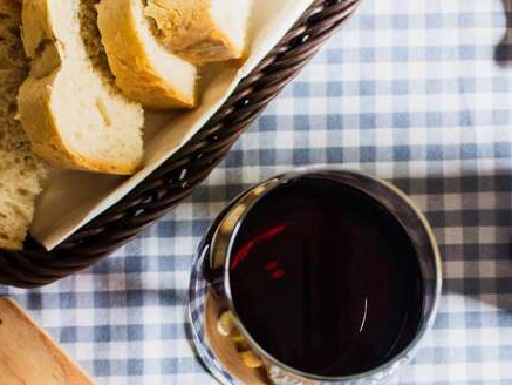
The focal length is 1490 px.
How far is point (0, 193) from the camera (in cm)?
60.2
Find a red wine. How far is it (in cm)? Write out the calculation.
Position in the image: (325, 278)
Edge pixels: (259, 201), (393, 356)
Apparent span = √((393 − 259)² + (356 − 201)²) = 205 px
Real span ≈ 7.5 cm
Depth = focal length × real span ÷ apparent span = 1490 × 7.5 ÷ 205 = 54.5 cm
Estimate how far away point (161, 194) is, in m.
0.596
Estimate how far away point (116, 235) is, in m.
0.591
